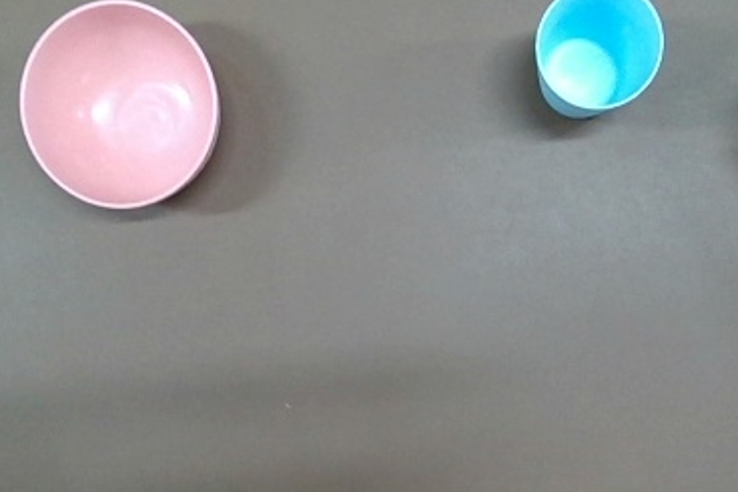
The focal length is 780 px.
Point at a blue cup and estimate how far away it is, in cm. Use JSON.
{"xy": [602, 43], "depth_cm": 53.1}
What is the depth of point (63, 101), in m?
0.529
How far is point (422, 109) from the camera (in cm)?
55.2
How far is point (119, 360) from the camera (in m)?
0.584
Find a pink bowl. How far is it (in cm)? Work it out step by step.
Location: (121, 105)
Edges: (120, 1), (120, 207)
Span in pixels = 207 - 1 = 206 px
Physical span ≈ 13.5 cm
Distance = focal length * physical span / span in pixels = 780 * 13.5 / 206 = 51.1 cm
